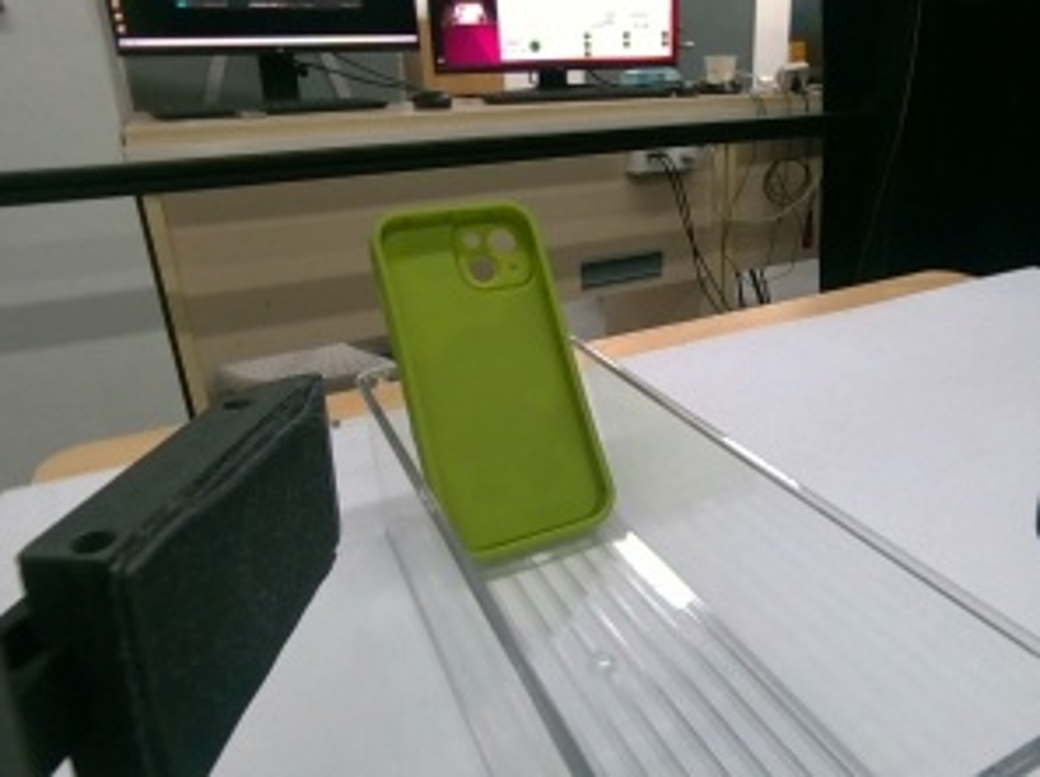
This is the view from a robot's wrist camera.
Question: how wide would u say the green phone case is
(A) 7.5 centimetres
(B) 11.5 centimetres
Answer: A

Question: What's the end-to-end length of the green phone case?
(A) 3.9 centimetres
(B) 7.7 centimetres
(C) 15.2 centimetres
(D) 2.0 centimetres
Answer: C

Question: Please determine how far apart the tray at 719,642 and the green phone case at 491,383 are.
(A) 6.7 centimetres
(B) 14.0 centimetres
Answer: B

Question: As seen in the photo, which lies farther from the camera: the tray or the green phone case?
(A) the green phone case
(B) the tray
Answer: A

